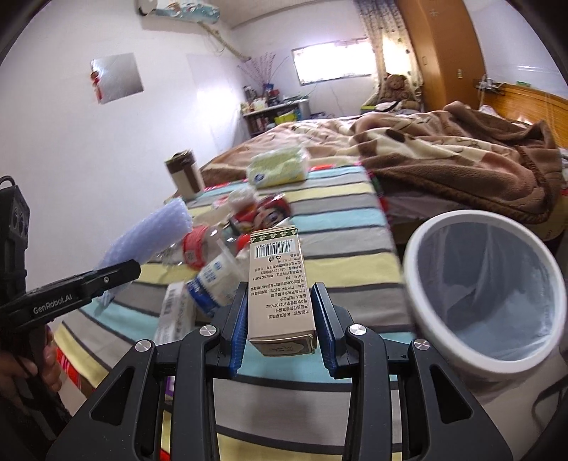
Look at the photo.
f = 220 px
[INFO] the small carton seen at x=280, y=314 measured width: 1.2 inches
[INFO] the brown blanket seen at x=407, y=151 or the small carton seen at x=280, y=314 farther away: the brown blanket
